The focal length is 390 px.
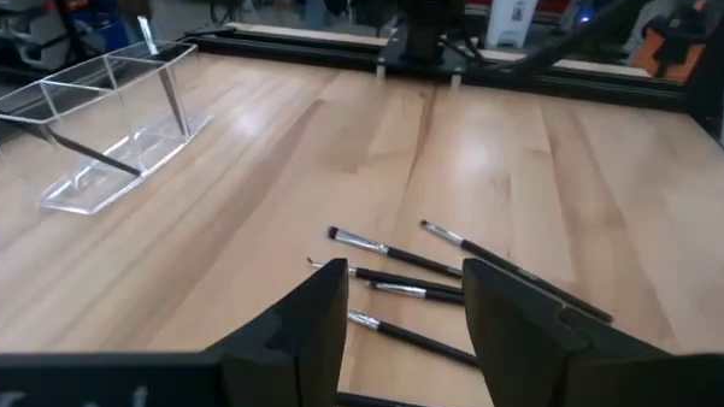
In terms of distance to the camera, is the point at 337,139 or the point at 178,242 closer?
the point at 178,242

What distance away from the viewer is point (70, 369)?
0.034 m

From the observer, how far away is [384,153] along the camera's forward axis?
1.262ft

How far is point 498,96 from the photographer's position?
20.15 inches

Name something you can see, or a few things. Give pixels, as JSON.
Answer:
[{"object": "small clear holder", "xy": [104, 135]}]

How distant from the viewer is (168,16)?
2977 millimetres

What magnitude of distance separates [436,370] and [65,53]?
3.101 metres

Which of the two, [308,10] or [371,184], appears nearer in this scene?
[371,184]

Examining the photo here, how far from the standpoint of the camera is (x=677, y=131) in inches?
17.91

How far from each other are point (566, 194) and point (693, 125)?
276 mm

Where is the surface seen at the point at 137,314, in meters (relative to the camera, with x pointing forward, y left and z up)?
(0.226, 0.130, -0.065)

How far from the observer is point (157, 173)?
1.126 ft

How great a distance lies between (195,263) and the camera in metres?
0.260

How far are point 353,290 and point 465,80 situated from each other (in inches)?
15.56

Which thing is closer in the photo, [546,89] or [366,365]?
[366,365]

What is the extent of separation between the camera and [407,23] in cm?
52.9

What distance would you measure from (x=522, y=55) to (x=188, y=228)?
1.600 ft

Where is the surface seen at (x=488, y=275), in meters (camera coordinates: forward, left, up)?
(0.092, -0.030, -0.017)
